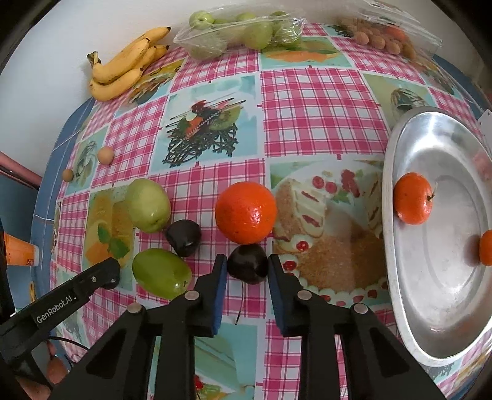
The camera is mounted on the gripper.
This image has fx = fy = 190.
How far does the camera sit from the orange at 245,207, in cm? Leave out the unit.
10.7
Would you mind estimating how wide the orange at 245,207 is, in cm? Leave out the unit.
3.8
